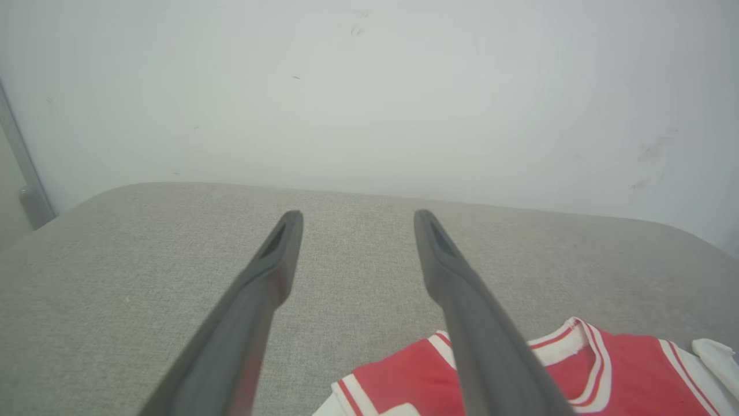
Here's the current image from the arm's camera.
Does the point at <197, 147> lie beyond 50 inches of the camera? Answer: No.
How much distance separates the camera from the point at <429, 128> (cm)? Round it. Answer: 60 centimeters.
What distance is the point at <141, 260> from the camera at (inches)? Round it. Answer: 11 inches.
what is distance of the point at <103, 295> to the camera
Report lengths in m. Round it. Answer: 0.24 meters.
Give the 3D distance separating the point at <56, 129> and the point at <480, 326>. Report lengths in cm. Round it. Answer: 87 centimeters.
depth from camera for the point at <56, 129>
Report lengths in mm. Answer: 567 millimeters.
